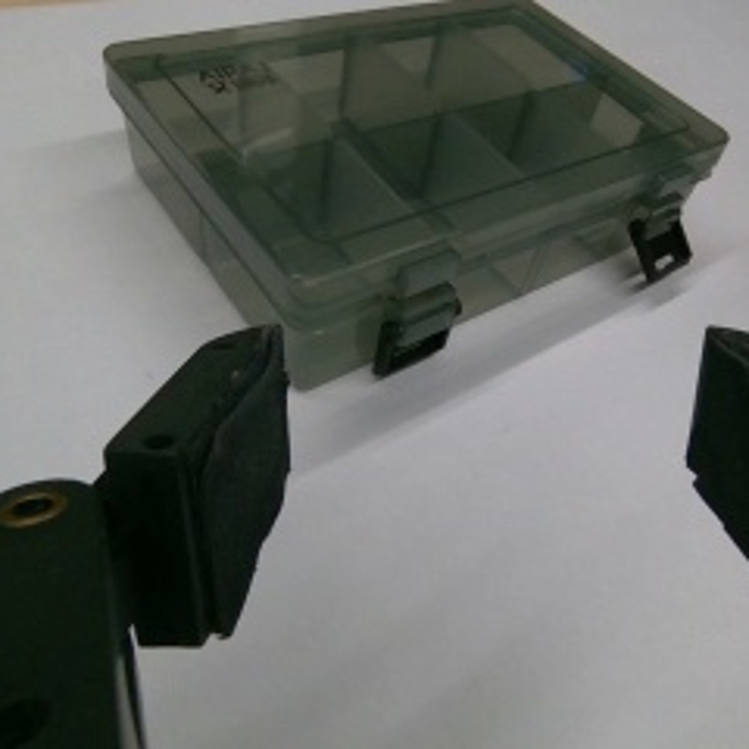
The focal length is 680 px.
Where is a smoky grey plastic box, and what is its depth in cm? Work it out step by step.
Location: (401, 160)
Endpoints: (176, 219), (718, 150)
Apparent span = √((718 − 176)² + (219 − 150)²) = 546 px
Actual span ≈ 20.5 cm
Depth = focal length × actual span / apparent span = 680 × 20.5 / 546 = 25.5 cm
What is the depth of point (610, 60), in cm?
30.1
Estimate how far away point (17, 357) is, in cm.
19.9
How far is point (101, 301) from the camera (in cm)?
21.8
